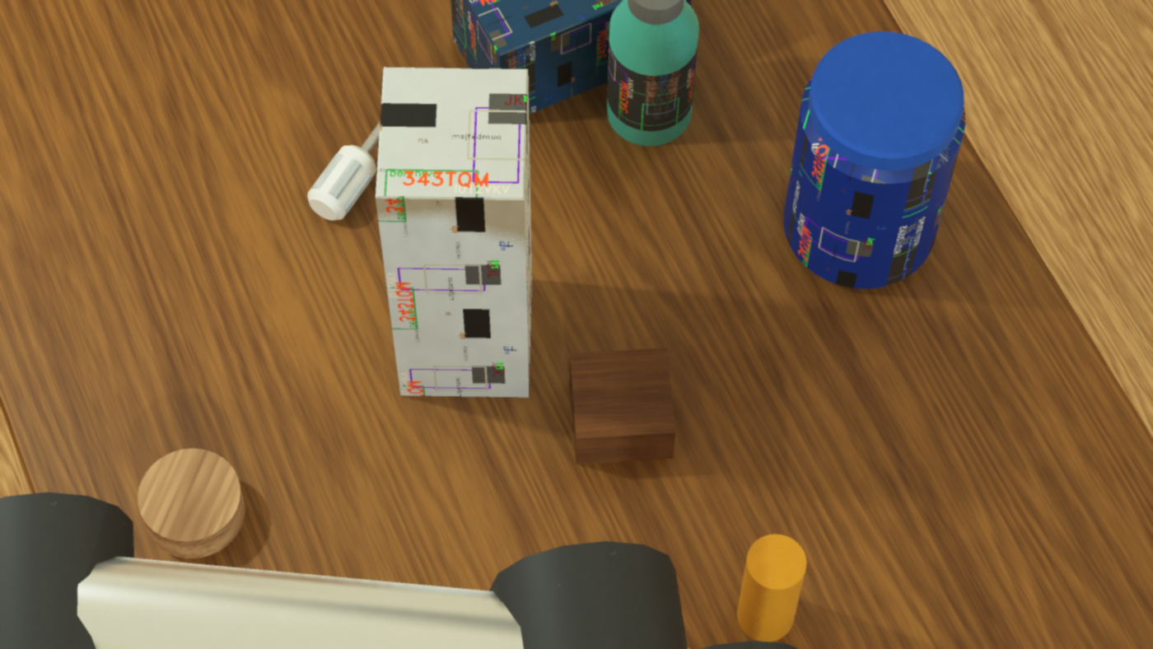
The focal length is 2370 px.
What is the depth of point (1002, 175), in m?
2.359
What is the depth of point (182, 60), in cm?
135.7
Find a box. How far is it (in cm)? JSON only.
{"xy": [457, 228], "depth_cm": 110.3}
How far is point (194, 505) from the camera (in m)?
1.199
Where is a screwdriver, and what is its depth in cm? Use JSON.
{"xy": [344, 179], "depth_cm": 129.1}
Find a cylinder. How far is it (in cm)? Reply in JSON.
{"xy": [771, 587], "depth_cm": 113.0}
